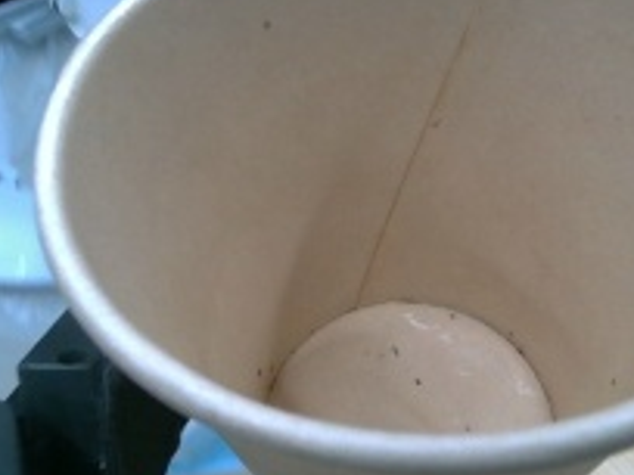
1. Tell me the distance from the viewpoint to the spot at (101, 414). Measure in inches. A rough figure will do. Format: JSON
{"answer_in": 3}
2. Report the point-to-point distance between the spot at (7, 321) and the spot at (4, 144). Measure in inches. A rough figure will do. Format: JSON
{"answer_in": 6}
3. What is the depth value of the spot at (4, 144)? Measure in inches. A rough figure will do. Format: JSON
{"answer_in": 13}
